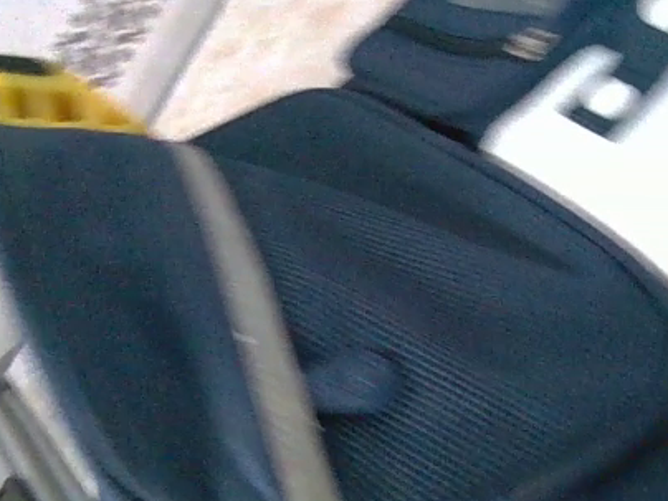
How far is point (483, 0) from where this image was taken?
0.947 feet

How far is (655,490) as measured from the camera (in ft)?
0.436

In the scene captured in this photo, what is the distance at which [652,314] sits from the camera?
0.153 metres

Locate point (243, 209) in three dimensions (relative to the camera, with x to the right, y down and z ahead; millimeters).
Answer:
(-24, -11, 180)

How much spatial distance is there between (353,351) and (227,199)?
0.059 meters

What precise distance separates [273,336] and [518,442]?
0.061 m

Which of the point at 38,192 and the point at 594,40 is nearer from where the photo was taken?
the point at 38,192

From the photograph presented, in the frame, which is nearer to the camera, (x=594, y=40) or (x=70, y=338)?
(x=70, y=338)

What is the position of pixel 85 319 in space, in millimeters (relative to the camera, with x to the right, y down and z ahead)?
(-55, 16, 152)

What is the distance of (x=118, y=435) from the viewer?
13.8 centimetres

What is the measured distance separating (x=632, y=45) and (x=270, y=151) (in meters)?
0.140

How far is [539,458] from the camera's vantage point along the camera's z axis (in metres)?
0.132

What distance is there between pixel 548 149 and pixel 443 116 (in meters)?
0.055

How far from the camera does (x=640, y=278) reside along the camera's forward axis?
160 millimetres

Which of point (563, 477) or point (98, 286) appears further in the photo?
point (98, 286)

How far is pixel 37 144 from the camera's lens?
18.3 centimetres

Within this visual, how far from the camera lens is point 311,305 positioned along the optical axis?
159 mm

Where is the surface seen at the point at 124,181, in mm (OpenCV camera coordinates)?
(-54, -18, 180)

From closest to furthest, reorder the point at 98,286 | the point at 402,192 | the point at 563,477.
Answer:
the point at 563,477, the point at 98,286, the point at 402,192

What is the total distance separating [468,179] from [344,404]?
0.096 metres

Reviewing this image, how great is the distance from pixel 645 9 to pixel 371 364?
0.152m

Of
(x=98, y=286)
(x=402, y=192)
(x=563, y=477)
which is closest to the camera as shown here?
(x=563, y=477)

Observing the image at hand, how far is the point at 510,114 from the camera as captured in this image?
0.766 feet
